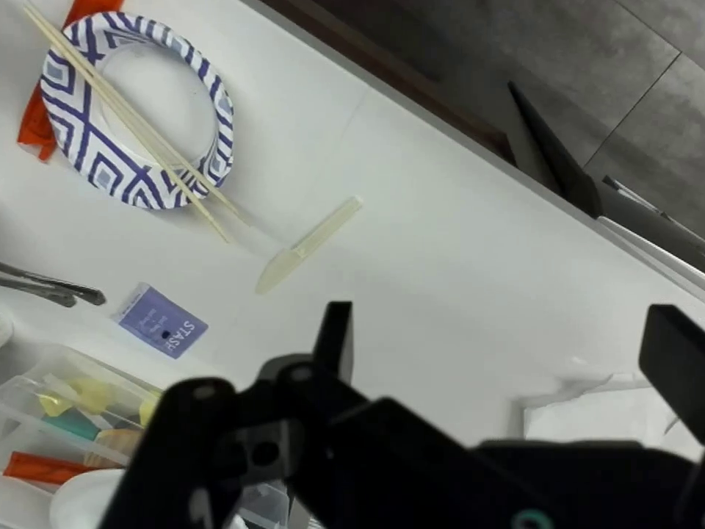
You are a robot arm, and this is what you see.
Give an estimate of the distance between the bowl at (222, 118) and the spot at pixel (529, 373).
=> 15.2 inches.
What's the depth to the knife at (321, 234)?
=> 19.7 inches.
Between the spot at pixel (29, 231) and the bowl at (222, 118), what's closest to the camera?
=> The bowl at (222, 118).
